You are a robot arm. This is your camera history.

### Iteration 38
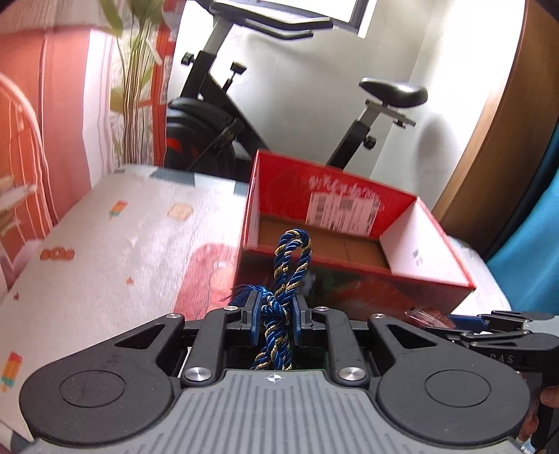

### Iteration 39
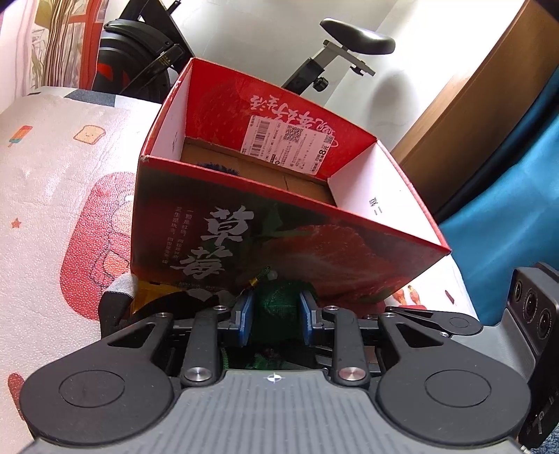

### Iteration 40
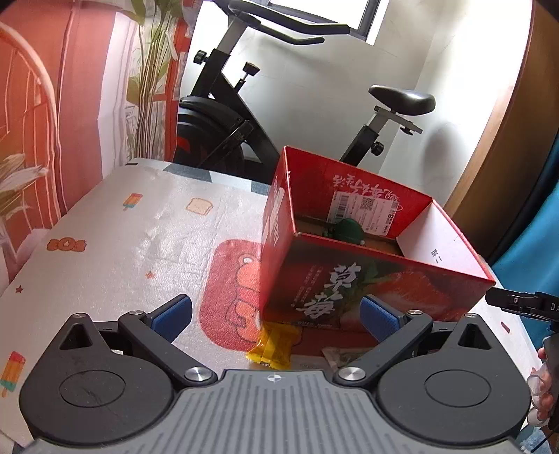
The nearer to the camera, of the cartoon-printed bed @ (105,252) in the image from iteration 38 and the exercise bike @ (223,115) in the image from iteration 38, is the cartoon-printed bed.
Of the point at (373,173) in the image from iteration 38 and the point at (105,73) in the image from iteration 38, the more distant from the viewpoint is the point at (373,173) in the image from iteration 38.
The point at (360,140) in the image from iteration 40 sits 83.7 centimetres from the camera.
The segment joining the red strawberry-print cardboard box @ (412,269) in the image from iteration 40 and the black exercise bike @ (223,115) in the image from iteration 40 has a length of 75.1 centimetres.
